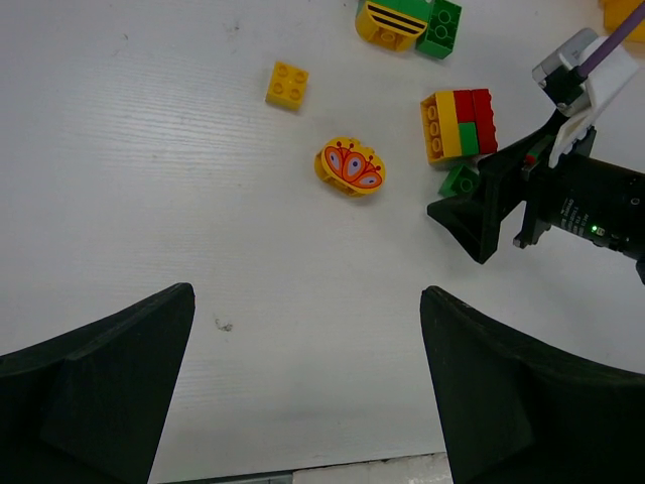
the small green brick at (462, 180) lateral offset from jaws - Right: 5.7 inches.
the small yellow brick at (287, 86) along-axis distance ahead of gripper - 9.9 inches.
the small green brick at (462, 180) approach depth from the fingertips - 8.5 inches.
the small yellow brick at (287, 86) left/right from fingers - Left: 0.9 inches.
